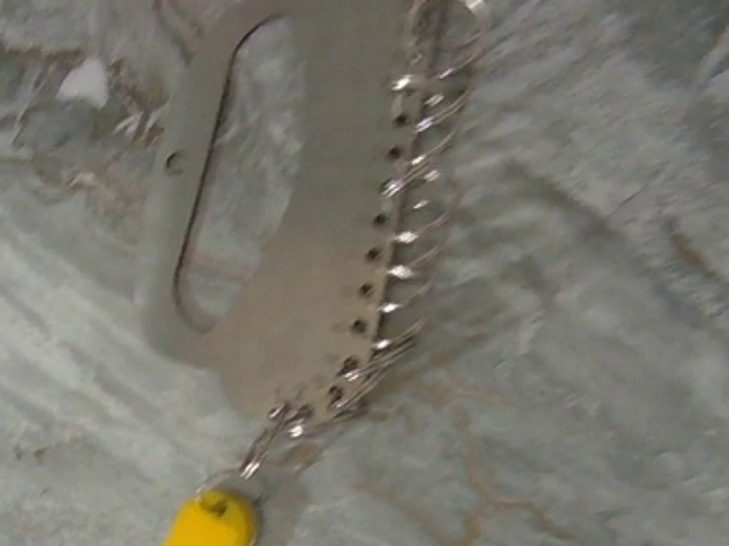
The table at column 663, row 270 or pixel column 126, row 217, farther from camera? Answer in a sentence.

Pixel column 126, row 217 sits farther back.

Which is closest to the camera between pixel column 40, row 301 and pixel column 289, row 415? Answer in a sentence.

Pixel column 289, row 415 is in front.

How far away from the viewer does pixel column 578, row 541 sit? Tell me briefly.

Roughly 7.0 inches.

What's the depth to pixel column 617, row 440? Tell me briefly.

About 7.2 inches.

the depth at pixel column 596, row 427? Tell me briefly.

Roughly 7.3 inches.

